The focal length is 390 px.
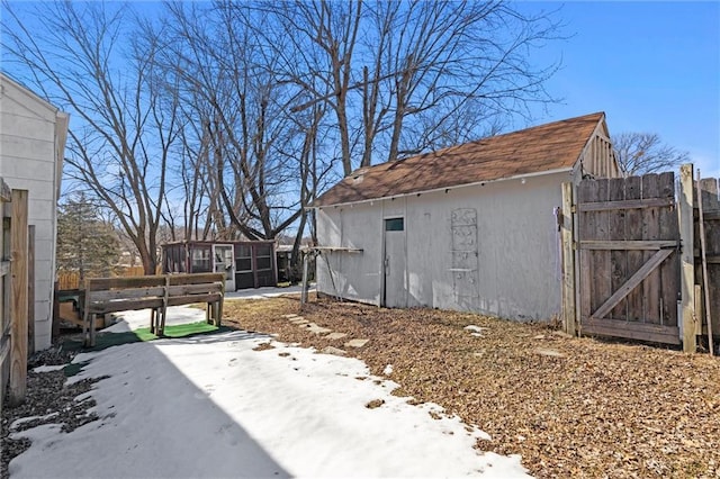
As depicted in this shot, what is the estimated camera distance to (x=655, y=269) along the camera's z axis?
5039 millimetres

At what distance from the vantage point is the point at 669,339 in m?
4.91

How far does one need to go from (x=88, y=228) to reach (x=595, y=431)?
18.7 meters

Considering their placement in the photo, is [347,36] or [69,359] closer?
[69,359]

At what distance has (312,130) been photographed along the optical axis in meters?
19.5

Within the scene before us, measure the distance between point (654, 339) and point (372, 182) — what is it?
7471 mm

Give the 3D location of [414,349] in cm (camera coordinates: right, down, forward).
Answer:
(74, 149, 523)

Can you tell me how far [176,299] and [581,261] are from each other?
6716mm

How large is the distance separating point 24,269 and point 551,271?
7125mm

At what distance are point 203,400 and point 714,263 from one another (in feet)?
19.9

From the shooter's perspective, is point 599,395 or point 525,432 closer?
point 525,432

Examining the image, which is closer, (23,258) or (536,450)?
(536,450)

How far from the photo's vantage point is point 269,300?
1165 cm

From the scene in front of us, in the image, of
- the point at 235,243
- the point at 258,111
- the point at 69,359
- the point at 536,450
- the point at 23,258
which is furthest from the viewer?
the point at 258,111

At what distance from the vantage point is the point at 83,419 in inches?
137

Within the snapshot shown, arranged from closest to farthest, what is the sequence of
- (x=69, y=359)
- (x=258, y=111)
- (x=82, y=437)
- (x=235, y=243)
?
(x=82, y=437)
(x=69, y=359)
(x=235, y=243)
(x=258, y=111)

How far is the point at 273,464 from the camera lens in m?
2.59

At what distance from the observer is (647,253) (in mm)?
5125

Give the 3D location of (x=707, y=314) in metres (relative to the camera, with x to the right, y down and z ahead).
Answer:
(4.20, 0.91, 4.66)

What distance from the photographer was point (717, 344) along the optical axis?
185 inches

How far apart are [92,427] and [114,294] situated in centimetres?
342

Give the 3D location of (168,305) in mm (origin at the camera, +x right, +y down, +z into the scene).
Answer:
(-3393, 1164, 6812)

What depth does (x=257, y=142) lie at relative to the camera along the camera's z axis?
19531 mm
